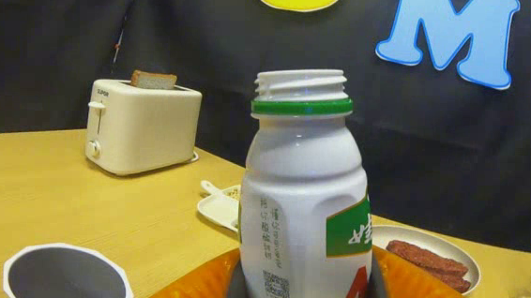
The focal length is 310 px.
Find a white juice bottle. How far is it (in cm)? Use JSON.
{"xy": [302, 205], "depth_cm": 9.3}
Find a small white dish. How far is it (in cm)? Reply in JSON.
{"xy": [386, 233], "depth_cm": 42.0}
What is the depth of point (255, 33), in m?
0.727
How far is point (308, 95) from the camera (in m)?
0.099
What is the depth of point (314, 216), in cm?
9.4
